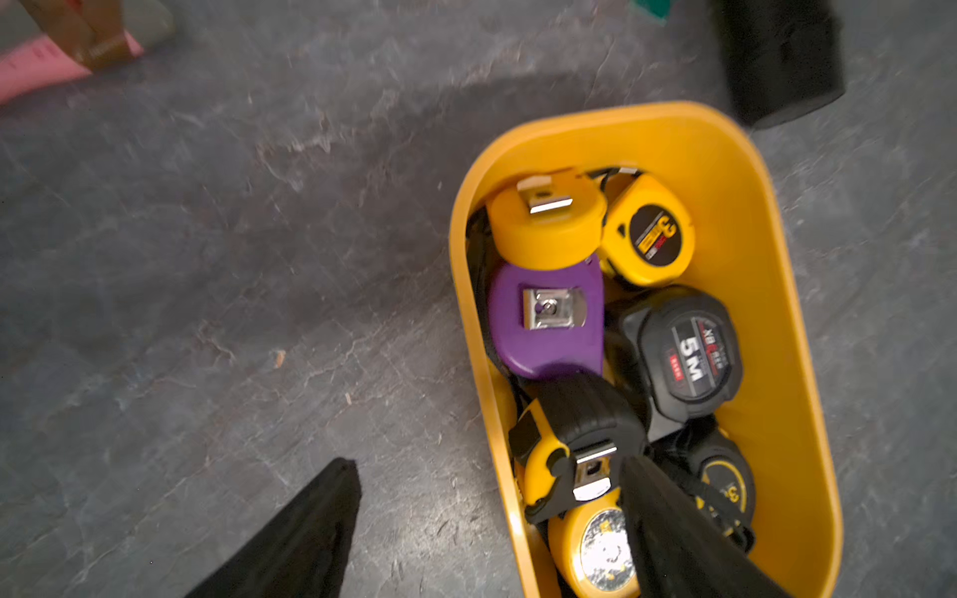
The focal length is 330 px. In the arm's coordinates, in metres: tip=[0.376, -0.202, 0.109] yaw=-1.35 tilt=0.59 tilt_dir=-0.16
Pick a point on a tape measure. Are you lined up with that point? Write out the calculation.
Tape measure: at (673, 354)
Going straight down, the gripper lands at: (439, 401)
Offset right in the picture ≈ 0.121 m
Offset up in the picture ≈ 0.025 m
Picture right, in the arm's axes = (cos(yaw), sin(yaw)) = (cos(-1.35), sin(-1.35)) = (0.219, -0.976)
Picture up, in the arm's axes = (-sin(yaw), cos(yaw)) = (0.976, 0.219)
Move = offset right * picture right + offset up * picture up = 0.121 * (0.219, -0.976) + 0.025 * (0.976, 0.219) = (0.051, -0.113) m
New position = tip + move = (0.376, -0.202) + (0.051, -0.113) = (0.427, -0.315) m
Length of the move = sqrt(0.051^2 + (-0.113)^2) = 0.124 m
Lined up (within 0.02 m)? 0.124 >= 0.02, so no
